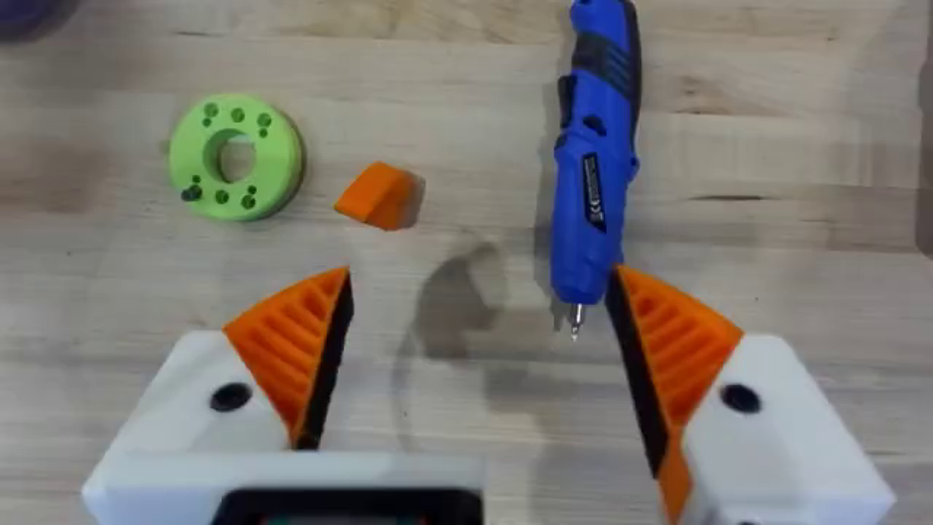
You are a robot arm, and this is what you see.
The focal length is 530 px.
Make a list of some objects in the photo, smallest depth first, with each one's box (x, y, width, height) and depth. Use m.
- orange plastic block: [334, 162, 81, 68]; 0.309 m
- blue electric screwdriver: [551, 0, 90, 340]; 0.336 m
- green plastic ring: [169, 93, 134, 127]; 0.368 m

